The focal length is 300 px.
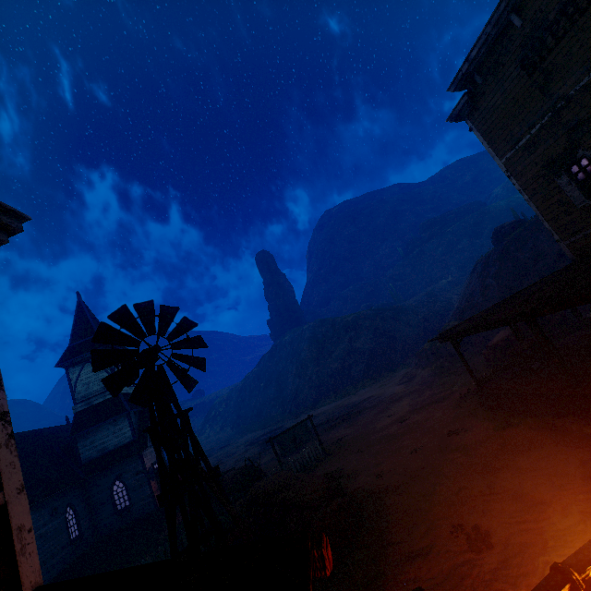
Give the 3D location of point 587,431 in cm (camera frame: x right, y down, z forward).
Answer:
(801, 373, 810)

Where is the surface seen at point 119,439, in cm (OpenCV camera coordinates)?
(-1299, 1061, 2183)

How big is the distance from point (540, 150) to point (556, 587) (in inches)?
528

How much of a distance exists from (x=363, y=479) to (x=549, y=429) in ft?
22.4

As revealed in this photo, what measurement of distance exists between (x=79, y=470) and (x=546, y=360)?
28.7 m

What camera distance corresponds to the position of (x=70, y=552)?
57.3 ft

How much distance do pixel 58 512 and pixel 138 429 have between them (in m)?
5.99

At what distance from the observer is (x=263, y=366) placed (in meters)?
69.2

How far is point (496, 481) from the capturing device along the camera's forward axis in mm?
8242

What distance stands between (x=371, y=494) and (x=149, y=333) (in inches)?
376

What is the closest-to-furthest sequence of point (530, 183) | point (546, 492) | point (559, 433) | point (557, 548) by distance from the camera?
point (557, 548) → point (546, 492) → point (559, 433) → point (530, 183)

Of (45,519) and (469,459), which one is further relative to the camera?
(45,519)

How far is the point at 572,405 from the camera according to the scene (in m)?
9.10

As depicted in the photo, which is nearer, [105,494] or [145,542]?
[145,542]

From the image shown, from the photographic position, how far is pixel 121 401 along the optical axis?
22.7 m

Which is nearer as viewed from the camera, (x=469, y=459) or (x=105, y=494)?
(x=469, y=459)

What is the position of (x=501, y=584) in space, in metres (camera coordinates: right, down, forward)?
(3.75, 5.26, 5.37)

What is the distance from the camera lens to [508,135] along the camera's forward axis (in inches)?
452

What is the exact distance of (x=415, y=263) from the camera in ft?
241

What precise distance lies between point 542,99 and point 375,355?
1419 inches

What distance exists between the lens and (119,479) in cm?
2098

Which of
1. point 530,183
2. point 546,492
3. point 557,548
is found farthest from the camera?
point 530,183

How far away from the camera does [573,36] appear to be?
877 centimetres
